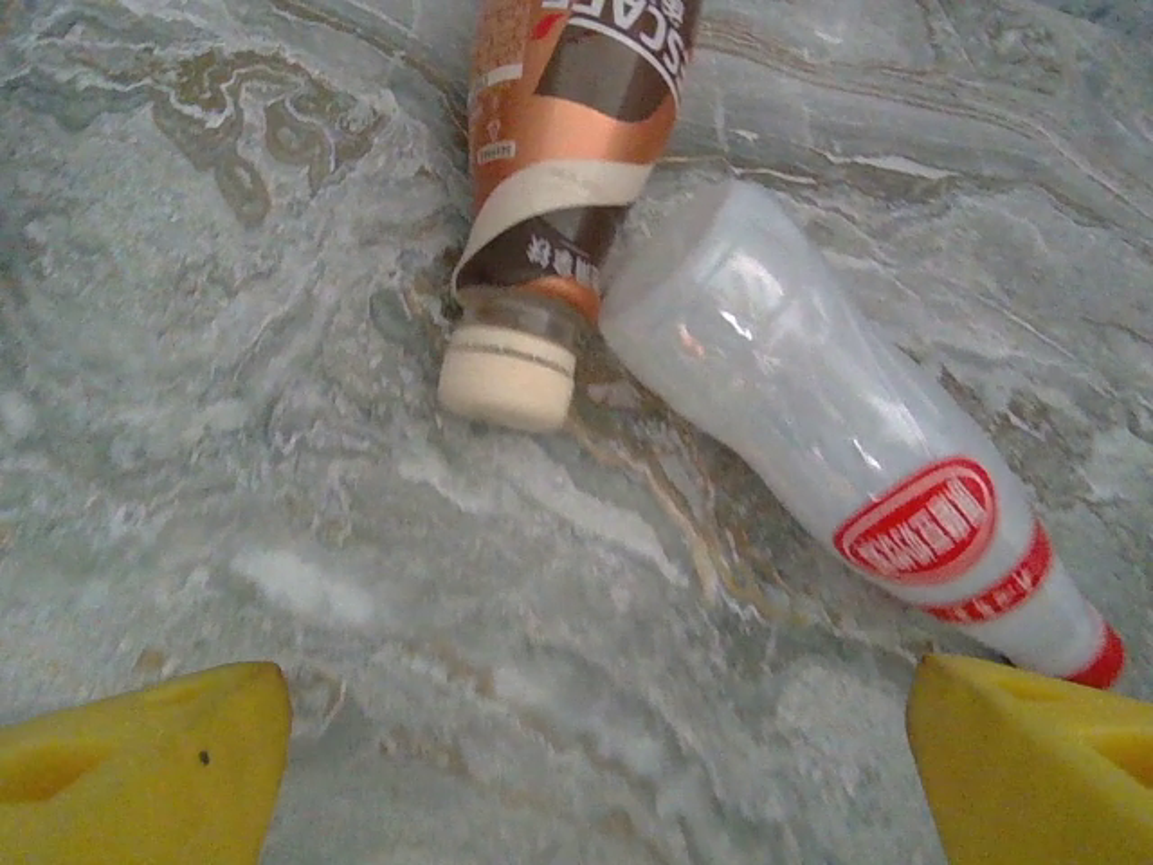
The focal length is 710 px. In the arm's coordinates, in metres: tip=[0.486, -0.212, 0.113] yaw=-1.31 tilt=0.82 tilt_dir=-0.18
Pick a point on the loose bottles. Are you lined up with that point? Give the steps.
Loose bottles: pixel (829, 433)
Where the gripper would land if lowered straight down: (443, 669)
Error right in the image ≈ 0.080 m
Error up in the image ≈ 0.056 m
Image right, in the arm's axes = (cos(yaw), sin(yaw)) = (cos(-1.31), sin(-1.31)) = (0.258, -0.966)
Image up, in the arm's axes = (-sin(yaw), cos(yaw)) = (0.966, 0.258)
Move = error right · image right + error up · image up = 0.080 · (0.258, -0.966) + 0.056 · (0.966, 0.258) = (0.075, -0.063) m
New position = tip + move = (0.486, -0.212) + (0.075, -0.063) = (0.561, -0.275) m
Distance to move = √(0.075² + (-0.063)²) = 0.098 m
Lined up (within 0.02 m)? 0.098 ≥ 0.02, so no
